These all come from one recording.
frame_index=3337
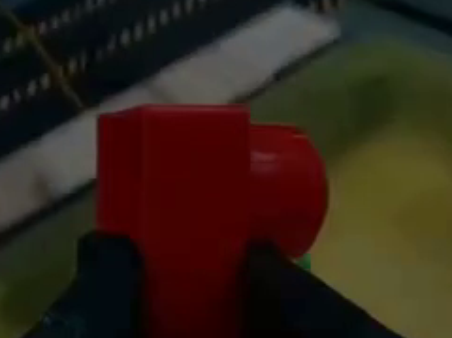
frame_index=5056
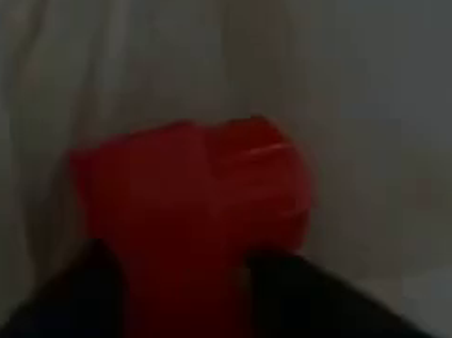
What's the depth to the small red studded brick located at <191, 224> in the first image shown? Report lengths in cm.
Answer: ~9.9cm
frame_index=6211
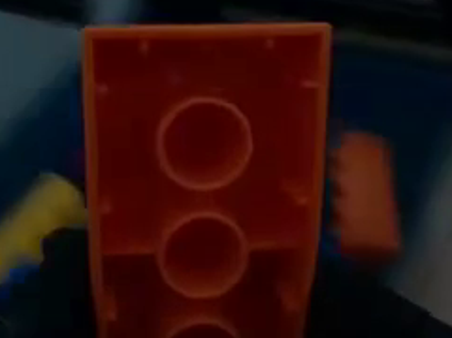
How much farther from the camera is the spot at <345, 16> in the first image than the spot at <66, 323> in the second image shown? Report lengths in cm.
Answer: 210.5cm
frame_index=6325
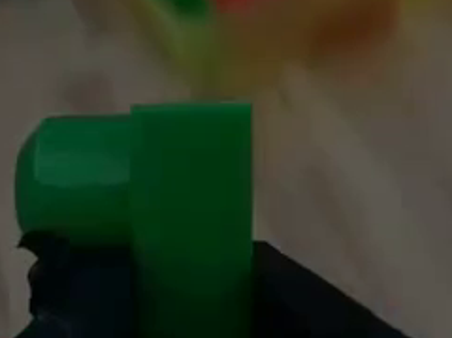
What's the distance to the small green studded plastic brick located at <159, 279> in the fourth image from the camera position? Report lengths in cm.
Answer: ~9.3cm
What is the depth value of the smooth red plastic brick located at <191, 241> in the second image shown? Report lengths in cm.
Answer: ~10.1cm
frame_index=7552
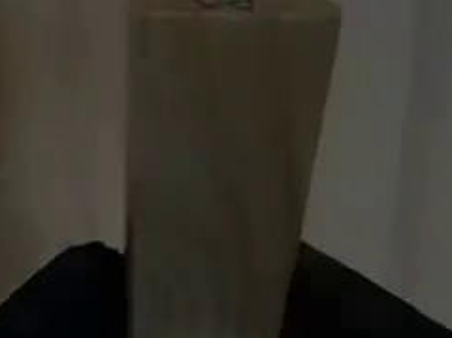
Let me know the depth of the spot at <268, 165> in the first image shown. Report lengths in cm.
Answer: ~11.5cm
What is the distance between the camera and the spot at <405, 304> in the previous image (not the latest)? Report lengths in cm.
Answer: ~29.2cm
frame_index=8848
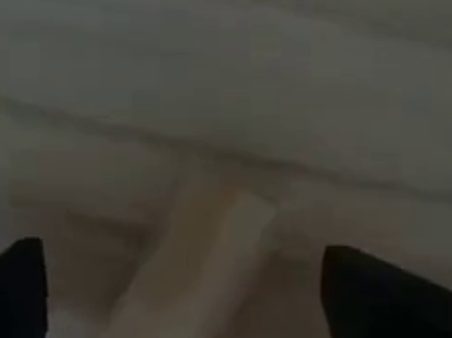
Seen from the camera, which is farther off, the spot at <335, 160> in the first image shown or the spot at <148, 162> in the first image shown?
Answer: The spot at <335, 160> in the first image shown
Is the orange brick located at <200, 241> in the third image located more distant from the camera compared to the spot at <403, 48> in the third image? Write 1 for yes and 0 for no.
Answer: 0
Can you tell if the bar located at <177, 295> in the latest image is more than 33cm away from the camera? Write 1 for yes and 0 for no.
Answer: 0
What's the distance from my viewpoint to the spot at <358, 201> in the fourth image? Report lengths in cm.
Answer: ~32.6cm
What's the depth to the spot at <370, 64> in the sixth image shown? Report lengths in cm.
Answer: ~16.6cm
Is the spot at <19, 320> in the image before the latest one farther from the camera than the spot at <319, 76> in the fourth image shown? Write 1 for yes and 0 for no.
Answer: 0
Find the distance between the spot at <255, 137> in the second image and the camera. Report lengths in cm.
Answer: ~10.8cm
